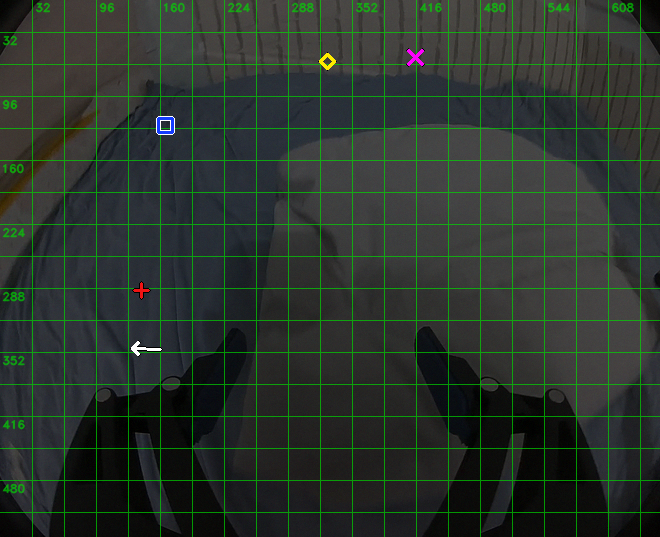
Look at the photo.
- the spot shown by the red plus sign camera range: 0.304 m
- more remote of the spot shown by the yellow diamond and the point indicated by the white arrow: the spot shown by the yellow diamond
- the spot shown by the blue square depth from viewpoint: 0.667 m
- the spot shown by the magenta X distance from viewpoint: 0.825 m
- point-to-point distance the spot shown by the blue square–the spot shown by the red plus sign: 0.695 m
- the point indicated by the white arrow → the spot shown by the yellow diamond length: 1.147 m
